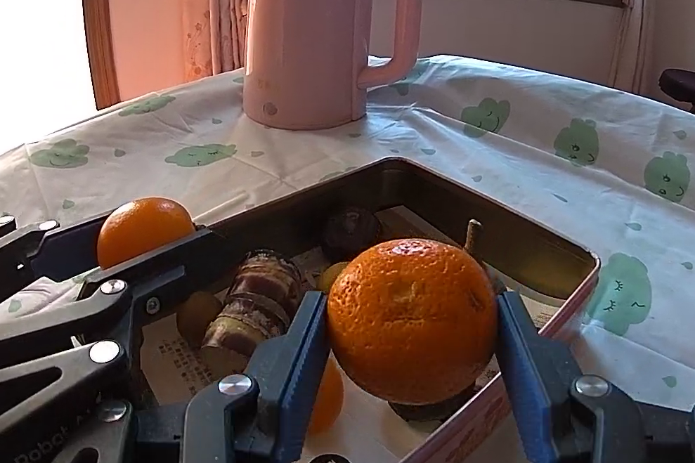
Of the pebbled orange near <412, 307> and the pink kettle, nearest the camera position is the pebbled orange.
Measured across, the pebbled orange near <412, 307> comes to 42 millimeters.
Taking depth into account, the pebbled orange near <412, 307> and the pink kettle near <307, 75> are 349 millimeters apart.
